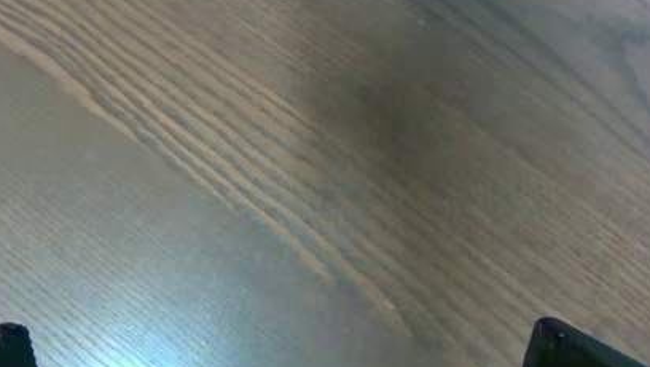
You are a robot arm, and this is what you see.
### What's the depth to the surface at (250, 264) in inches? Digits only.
12.8

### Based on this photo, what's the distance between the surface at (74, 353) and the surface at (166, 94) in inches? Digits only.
6.7

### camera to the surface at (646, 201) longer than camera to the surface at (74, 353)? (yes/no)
yes

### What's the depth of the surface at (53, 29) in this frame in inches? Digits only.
12.8

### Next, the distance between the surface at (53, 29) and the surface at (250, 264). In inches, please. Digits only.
8.0

